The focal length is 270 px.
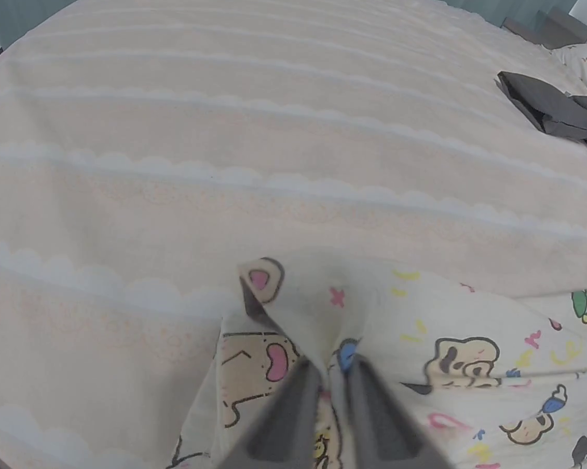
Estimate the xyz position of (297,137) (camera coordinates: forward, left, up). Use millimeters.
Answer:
(183, -2, 69)

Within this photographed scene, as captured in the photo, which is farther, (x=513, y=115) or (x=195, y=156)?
(x=513, y=115)

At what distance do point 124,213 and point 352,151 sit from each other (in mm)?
150

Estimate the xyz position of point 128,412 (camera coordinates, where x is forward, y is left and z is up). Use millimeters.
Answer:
(92, 70, -73)

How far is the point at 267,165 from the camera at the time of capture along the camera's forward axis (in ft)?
0.55

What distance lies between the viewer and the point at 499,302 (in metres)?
0.12

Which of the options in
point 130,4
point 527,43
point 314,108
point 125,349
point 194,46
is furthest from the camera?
point 527,43

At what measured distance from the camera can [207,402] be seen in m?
0.09

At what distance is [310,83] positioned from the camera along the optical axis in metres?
0.22

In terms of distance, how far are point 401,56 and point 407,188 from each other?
246 millimetres

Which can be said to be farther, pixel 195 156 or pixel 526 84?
pixel 526 84

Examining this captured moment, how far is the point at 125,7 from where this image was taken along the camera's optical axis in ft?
1.02

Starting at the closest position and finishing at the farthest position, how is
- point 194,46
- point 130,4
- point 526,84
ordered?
point 194,46, point 526,84, point 130,4

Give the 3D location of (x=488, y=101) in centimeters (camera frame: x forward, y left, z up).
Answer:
(27.0, -25.2, 17.5)

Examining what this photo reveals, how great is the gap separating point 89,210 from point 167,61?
0.17 metres

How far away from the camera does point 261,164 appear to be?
16.7 cm

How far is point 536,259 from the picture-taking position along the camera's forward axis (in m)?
0.15

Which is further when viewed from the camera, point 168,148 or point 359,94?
point 359,94

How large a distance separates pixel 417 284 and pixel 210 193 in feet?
0.39

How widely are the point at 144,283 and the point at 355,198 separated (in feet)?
0.41

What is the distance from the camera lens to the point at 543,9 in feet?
2.69

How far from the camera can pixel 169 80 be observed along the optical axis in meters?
0.21

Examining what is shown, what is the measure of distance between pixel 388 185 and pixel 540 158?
229mm
